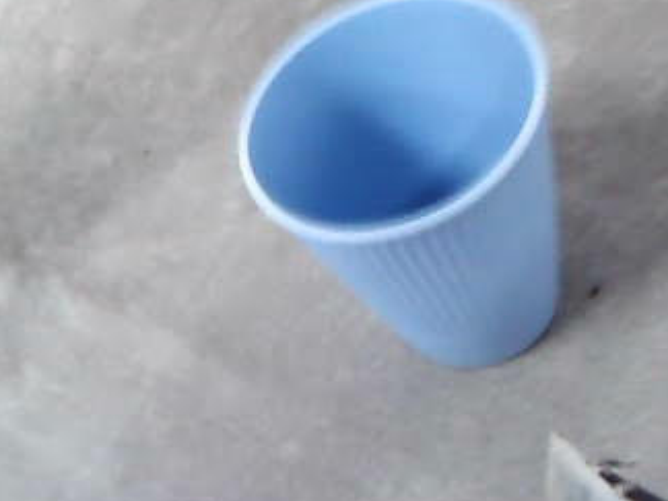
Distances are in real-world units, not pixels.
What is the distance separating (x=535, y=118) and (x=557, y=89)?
141mm

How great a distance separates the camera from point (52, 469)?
0.354 m

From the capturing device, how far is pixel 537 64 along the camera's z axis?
0.791 ft

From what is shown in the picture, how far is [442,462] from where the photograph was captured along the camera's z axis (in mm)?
303

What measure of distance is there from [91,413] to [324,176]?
5.70 inches

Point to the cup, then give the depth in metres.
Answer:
[419,165], 0.323 metres

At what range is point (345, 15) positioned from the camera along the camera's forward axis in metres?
0.275

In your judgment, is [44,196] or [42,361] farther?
[44,196]

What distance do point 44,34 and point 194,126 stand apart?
13.7 centimetres

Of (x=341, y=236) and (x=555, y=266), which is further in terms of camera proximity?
(x=555, y=266)

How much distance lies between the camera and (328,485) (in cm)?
31.2

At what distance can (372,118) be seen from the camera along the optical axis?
0.303 meters

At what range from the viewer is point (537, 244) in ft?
0.870

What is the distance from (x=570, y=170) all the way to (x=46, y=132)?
258mm

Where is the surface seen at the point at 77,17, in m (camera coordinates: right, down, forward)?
(-0.139, -0.127, 0.500)

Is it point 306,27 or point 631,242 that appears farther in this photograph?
point 306,27

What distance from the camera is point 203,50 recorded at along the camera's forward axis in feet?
1.474

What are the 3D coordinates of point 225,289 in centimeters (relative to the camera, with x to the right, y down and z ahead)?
(-4.3, 1.6, 37.1)
